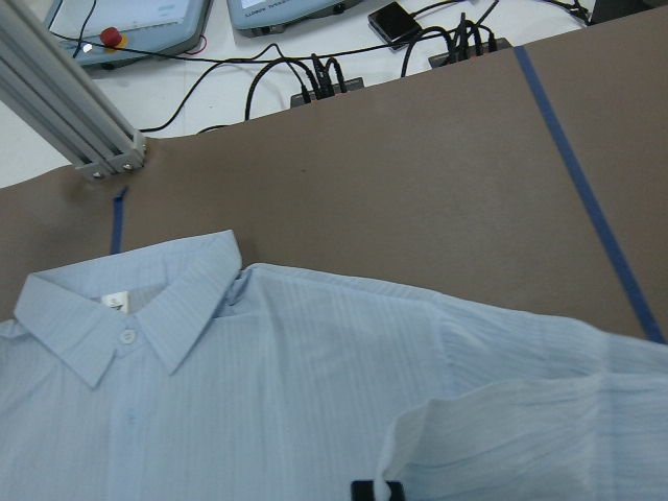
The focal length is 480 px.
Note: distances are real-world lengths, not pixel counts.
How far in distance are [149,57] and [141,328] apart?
1.673 feet

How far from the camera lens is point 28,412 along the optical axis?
38.7 cm

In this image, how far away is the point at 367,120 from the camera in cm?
44.9

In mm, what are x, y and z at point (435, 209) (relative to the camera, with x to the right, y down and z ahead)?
(81, -32, 390)

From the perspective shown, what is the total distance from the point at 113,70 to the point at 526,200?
2.172ft

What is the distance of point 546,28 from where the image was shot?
58.8 centimetres

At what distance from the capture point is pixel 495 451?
0.264m

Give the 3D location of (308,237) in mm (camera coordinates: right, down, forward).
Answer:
(-23, -10, 405)

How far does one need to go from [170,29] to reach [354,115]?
1.345 ft

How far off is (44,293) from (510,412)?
399mm

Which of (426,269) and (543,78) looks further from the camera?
(543,78)

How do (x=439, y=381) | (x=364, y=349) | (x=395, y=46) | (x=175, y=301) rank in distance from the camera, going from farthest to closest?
(x=395, y=46), (x=175, y=301), (x=364, y=349), (x=439, y=381)

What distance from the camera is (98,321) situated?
1.350ft

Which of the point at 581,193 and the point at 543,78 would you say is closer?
the point at 581,193

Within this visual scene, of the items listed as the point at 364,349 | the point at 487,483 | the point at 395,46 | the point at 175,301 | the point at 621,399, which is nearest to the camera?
the point at 487,483

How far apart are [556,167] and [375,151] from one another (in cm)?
14.9

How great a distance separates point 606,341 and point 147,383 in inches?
13.04

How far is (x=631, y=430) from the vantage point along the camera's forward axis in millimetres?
277

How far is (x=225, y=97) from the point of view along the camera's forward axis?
0.665 metres

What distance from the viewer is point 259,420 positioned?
13.50 inches

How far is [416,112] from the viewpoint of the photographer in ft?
1.443

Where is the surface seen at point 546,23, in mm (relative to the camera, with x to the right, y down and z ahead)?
(260, -277, 592)

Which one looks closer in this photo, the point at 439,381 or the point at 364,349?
the point at 439,381
